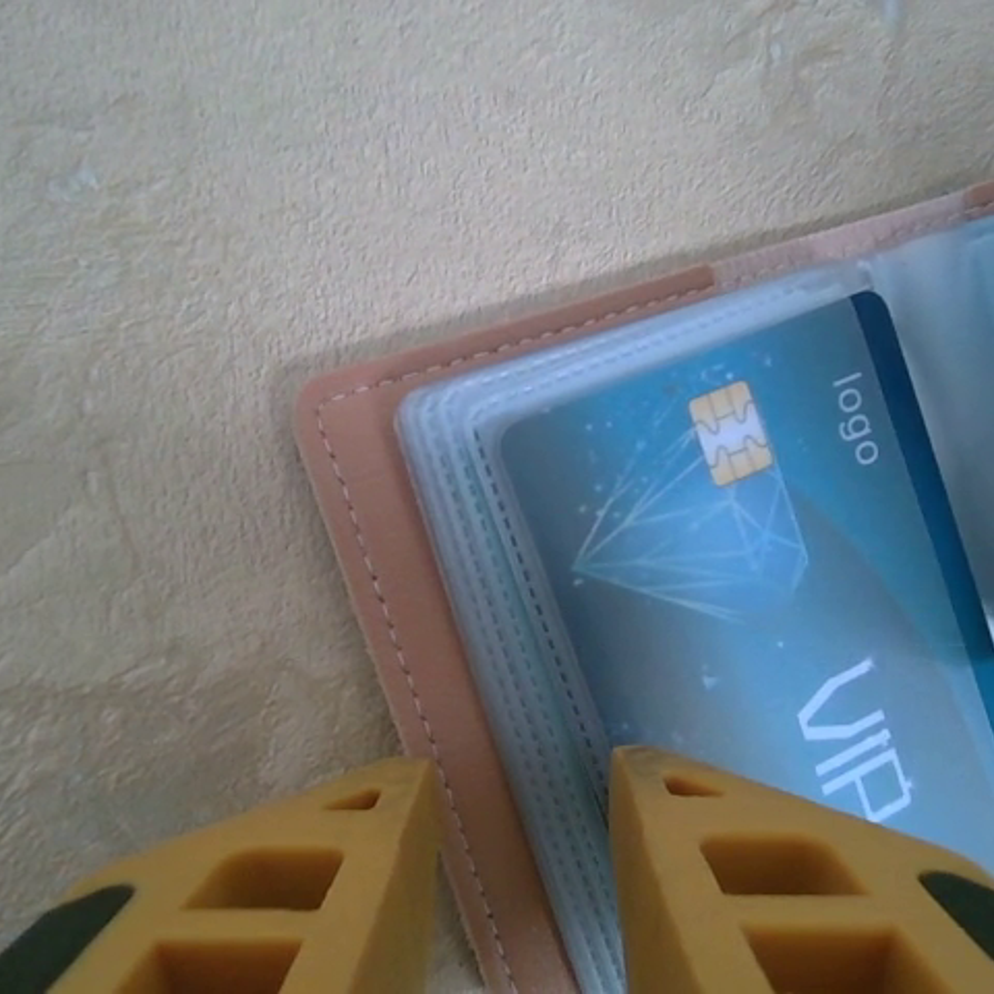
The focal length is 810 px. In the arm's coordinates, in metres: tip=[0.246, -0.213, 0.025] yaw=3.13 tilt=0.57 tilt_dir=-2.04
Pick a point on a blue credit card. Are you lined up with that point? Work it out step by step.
Blue credit card: pixel (767, 560)
Spot straight below the gripper: (509, 779)
Error right in the image ~ 0.030 m
Error up in the image ~ 0.026 m
Image right, in the arm's axes = (cos(yaw), sin(yaw)) = (cos(3.13), sin(3.13)) = (-1.000, 0.012)
Image up, in the arm's axes = (-sin(yaw), cos(yaw)) = (-0.012, -1.000)
Move = error right * image right + error up * image up = 0.030 * (-1.000, 0.012) + 0.026 * (-0.012, -1.000) = (-0.030, -0.026) m
Goal = tip + move = (0.246, -0.213) + (-0.030, -0.026) = (0.216, -0.239) m
Distance to move = sqrt((-0.030)**2 + (-0.026)**2) = 0.040 m
Lined up (within 0.02 m)? 0.040 >= 0.02, so no
